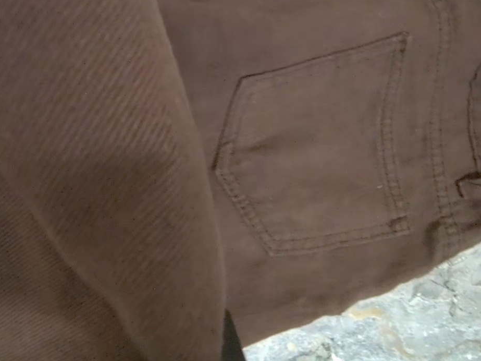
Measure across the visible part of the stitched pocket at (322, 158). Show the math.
Actual size ≈ 11.7 cm
Edge pixels: (302, 62), (342, 246)
Size in pixels = √((342 − 302)² + (246 − 62)²) = 188 px
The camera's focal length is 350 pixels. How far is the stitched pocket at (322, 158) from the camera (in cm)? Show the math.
Distance from the camera = focal length × actual size ÷ size in pixels = 350 × 11.7 ÷ 188 = 21.8 cm
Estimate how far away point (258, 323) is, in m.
0.225
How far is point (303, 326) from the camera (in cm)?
25.2
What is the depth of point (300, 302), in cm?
22.9
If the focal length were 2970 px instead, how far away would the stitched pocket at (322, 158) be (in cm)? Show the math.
Distance from the camera = focal length × actual size ÷ size in pixels = 2970 × 11.7 ÷ 188 = 184.8 cm
